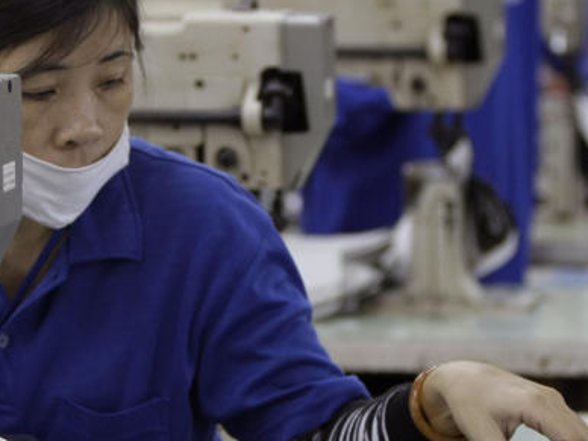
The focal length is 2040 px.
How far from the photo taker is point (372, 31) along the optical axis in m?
3.34

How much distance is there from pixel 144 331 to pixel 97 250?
0.09m

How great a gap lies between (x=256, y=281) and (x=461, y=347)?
120cm

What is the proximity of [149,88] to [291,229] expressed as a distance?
180 centimetres

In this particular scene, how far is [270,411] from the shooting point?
2.00 m

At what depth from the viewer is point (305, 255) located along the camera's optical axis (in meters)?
3.57

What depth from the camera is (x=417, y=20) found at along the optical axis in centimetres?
333

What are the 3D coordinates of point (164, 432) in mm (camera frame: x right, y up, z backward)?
(-128, -211, -2017)

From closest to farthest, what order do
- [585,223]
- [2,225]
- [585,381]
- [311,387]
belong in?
[2,225] < [311,387] < [585,381] < [585,223]

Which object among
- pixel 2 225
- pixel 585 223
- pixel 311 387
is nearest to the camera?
pixel 2 225

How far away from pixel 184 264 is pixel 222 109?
0.84 metres

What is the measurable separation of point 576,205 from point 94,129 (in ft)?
10.5

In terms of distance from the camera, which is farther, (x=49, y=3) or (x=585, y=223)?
(x=585, y=223)

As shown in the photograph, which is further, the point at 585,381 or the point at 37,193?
the point at 585,381

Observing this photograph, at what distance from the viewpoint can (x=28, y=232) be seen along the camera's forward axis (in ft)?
6.62

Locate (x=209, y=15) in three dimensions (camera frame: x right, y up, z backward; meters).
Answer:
(-0.12, 0.28, -2.84)

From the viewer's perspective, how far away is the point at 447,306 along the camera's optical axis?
3.50m

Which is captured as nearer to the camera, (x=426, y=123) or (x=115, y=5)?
(x=115, y=5)

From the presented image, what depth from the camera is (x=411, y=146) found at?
4125 millimetres

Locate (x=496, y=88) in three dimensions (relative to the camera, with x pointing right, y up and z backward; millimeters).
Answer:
(412, 270, -4219)

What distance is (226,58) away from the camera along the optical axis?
282 centimetres

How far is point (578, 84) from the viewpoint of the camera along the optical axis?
510cm

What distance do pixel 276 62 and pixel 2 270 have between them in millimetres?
873
